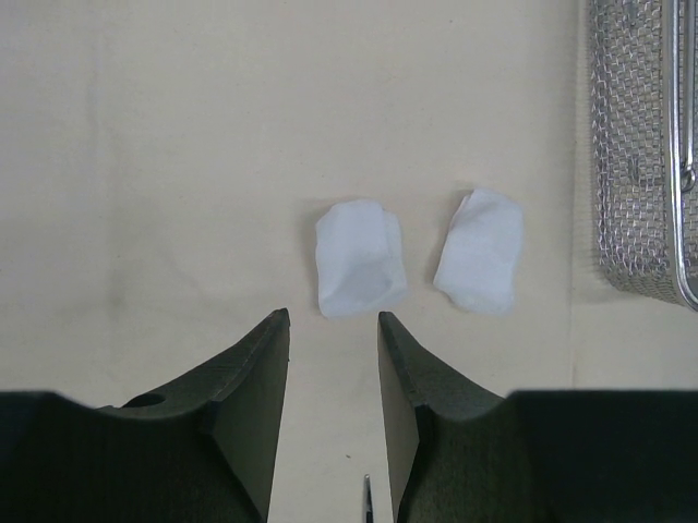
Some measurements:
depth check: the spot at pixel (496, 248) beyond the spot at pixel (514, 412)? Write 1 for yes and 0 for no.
1
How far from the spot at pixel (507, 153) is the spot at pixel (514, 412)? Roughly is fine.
26 cm
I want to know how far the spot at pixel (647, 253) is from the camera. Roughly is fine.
24 cm
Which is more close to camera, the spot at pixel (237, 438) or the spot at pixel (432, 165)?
the spot at pixel (237, 438)
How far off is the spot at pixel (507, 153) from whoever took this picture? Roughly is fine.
27 cm
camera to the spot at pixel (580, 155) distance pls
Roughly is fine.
28 cm
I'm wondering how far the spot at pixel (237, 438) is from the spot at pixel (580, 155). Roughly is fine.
28 cm
